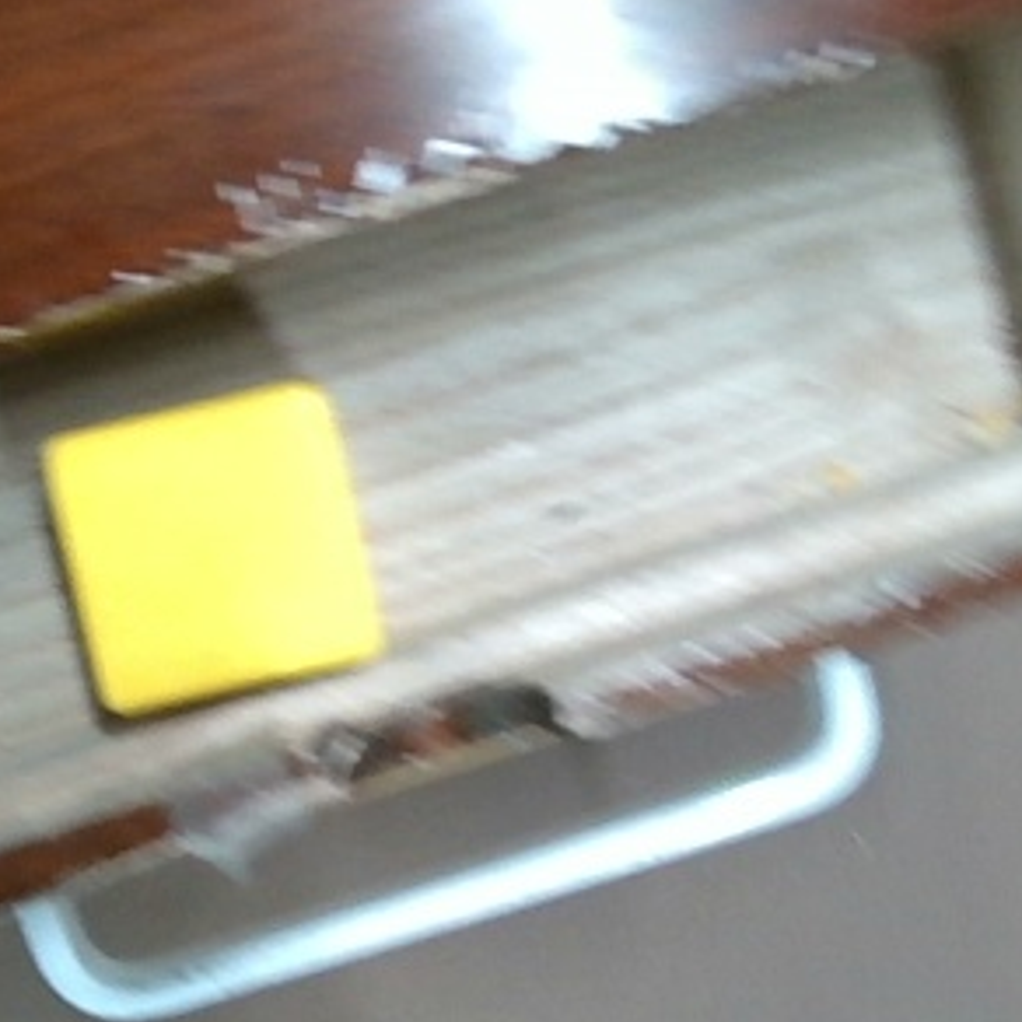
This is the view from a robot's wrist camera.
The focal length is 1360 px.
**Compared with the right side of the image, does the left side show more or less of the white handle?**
More

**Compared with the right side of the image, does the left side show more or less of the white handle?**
More

